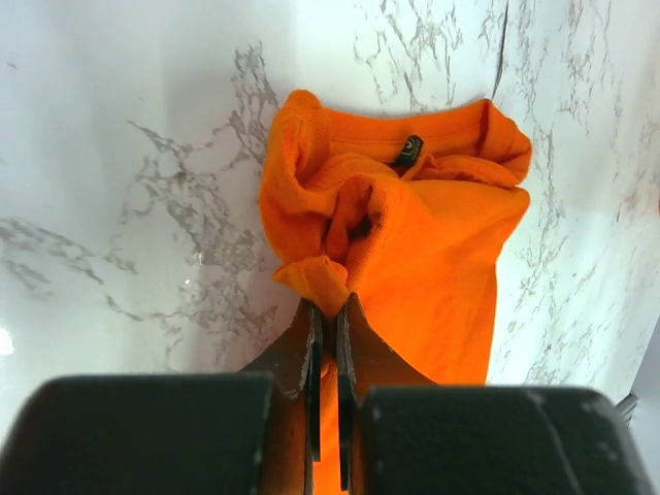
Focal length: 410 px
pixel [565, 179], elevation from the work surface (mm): 0
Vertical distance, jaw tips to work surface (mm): 50
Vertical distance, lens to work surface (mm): 159
